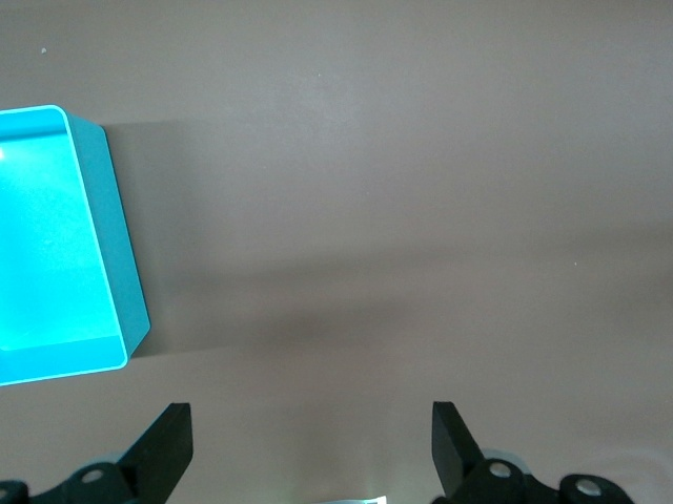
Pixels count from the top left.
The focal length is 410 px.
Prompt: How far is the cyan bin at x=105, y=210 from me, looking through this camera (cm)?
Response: 50.3 centimeters

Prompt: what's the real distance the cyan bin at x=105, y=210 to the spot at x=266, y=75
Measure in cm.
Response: 26.6 centimeters

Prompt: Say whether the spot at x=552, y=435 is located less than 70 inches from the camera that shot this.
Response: yes

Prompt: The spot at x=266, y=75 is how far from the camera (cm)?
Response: 52.7 centimeters

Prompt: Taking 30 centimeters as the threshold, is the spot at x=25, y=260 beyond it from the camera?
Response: yes

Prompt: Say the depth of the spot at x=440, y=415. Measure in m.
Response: 0.139 meters

